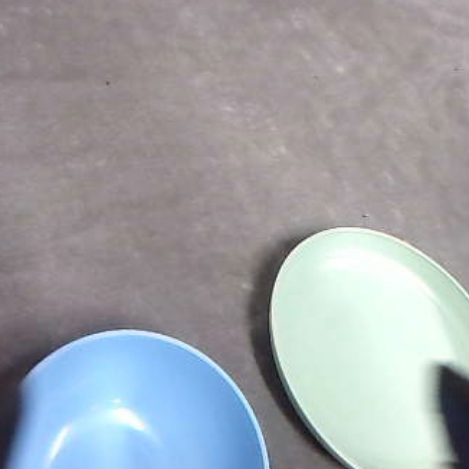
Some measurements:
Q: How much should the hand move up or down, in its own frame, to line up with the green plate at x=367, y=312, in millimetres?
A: 162 millimetres down
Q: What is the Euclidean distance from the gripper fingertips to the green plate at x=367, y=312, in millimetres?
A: 383 millimetres
